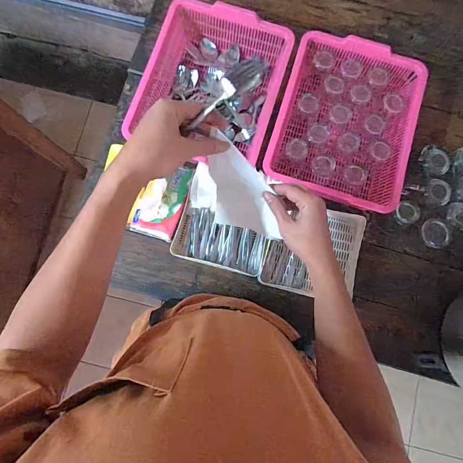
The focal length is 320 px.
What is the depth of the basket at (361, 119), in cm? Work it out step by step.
Opposite edges: (375, 42), (326, 199)
True size ~ 39.7 cm
Apparent size = sqrt((375 - 326)**2 + (199 - 42)**2) = 164 px
Depth = focal length * true size / apparent size = 320 * 39.7 / 164 = 77.5 cm
